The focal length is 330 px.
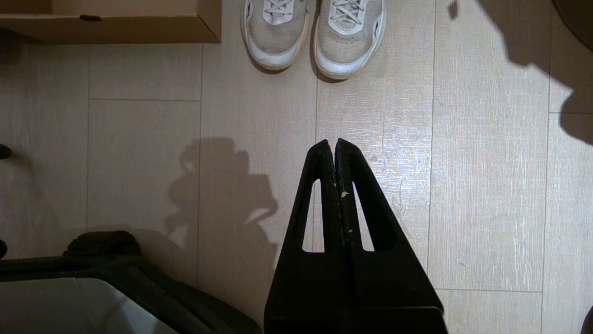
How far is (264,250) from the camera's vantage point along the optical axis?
1.951 feet

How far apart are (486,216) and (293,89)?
41.0 centimetres

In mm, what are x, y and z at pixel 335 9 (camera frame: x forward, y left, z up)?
(509, -61, 246)

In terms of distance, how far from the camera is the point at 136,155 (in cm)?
59.8

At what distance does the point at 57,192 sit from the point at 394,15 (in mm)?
681

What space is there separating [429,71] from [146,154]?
1.715 ft

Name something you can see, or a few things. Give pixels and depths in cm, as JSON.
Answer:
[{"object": "shoes", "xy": [346, 41], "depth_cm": 51.7}]

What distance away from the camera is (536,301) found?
579mm

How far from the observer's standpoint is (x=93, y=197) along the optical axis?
605mm

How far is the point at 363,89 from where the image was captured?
57.3cm

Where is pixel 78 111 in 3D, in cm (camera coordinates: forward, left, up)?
(60.0, 39.4, 10.0)

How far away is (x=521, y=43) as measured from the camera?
1.822 feet

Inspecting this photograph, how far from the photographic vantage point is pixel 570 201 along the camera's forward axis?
567 millimetres

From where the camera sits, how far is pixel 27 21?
480mm

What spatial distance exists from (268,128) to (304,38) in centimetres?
16.5
